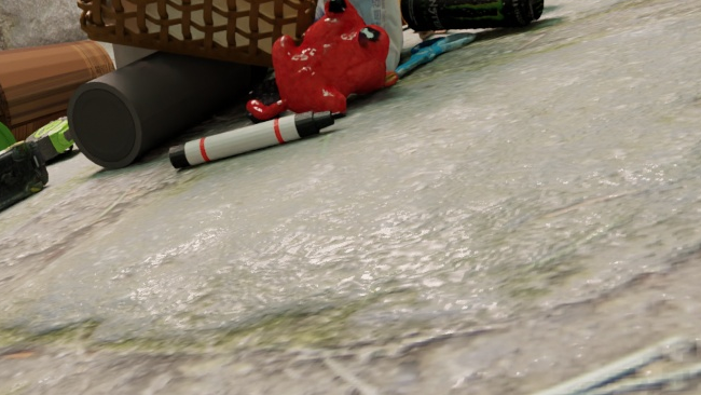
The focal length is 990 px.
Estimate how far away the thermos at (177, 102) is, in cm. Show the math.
Opposite edges: (92, 162), (263, 67)
Actual span across the view: about 19.4 cm
Span in the image = sqrt((263 - 92)^2 + (162 - 67)^2) = 196 px
Depth = focal length * actual span / span in the image = 990 * 19.4 / 196 = 98.0 cm
